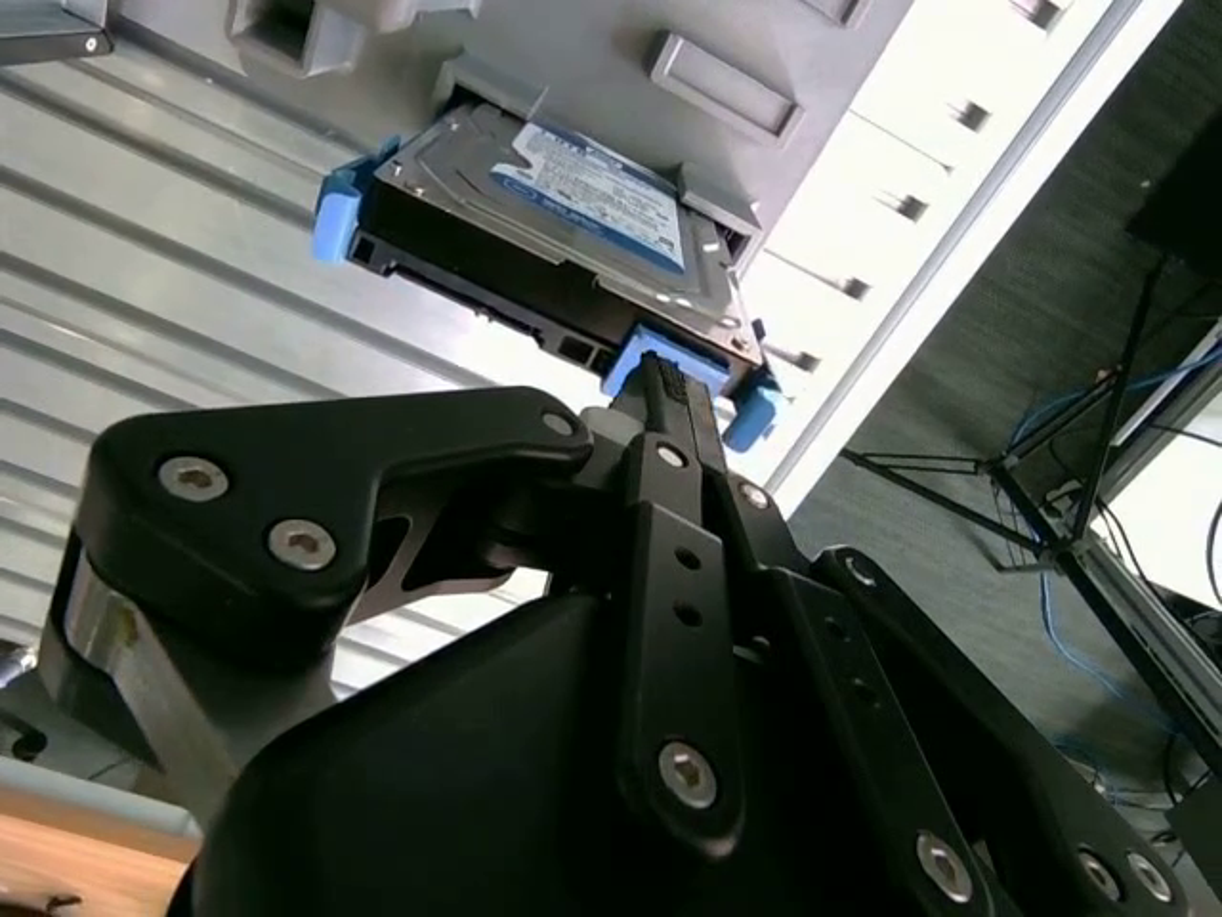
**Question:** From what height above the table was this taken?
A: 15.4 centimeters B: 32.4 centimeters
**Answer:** B

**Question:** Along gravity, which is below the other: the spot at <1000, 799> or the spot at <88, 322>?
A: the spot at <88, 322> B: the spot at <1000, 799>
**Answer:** A

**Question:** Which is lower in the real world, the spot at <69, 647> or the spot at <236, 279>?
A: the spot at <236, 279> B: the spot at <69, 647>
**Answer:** A

